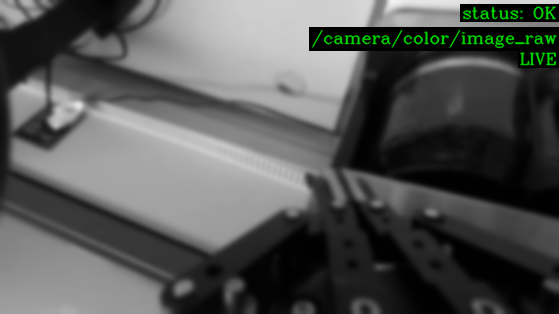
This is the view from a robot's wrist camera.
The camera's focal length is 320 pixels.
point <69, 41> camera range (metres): 0.645
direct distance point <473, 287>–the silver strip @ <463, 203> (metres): 0.116
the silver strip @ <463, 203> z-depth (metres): 0.179
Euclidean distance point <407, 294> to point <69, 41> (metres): 0.772
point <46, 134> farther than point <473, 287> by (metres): 0.671
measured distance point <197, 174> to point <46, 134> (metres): 0.371
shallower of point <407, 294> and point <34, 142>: point <407, 294>
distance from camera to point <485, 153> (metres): 0.242
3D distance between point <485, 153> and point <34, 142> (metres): 0.874
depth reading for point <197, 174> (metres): 0.714
